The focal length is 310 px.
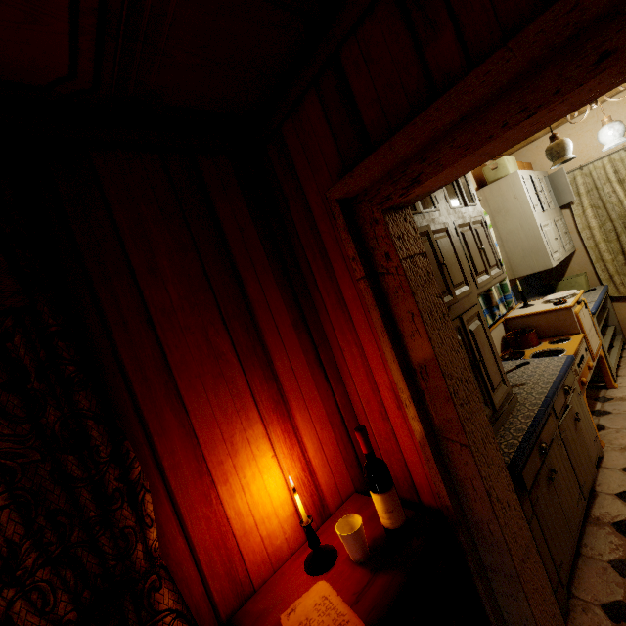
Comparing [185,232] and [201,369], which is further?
[185,232]

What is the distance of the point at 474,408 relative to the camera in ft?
4.54

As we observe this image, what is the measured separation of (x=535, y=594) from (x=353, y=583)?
850mm

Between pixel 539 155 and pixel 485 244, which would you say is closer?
pixel 485 244

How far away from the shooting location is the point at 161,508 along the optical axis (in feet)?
3.86

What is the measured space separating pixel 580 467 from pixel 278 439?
2.00 meters

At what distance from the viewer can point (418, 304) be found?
4.25 ft

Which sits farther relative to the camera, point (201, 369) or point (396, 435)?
point (396, 435)

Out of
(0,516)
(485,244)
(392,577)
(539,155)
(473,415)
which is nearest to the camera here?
(0,516)

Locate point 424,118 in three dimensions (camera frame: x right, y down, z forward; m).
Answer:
(0.36, -0.63, 1.02)

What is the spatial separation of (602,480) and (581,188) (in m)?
3.53

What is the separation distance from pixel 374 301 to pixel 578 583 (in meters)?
1.87

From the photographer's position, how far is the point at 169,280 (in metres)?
1.38

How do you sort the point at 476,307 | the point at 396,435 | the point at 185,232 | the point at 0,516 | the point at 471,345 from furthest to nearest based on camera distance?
the point at 476,307
the point at 471,345
the point at 396,435
the point at 185,232
the point at 0,516

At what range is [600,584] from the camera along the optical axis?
161cm

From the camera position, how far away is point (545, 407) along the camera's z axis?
1857 mm

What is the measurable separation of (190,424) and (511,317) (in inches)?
127

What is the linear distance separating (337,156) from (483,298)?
234 cm

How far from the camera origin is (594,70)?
2.50 ft

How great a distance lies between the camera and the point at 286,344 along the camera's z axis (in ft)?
5.48

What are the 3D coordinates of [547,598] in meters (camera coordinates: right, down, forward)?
(1.05, 1.27, 1.40)

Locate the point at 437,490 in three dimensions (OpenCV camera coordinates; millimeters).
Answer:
(562, 800, 1411)

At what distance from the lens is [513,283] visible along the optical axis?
12.6 ft
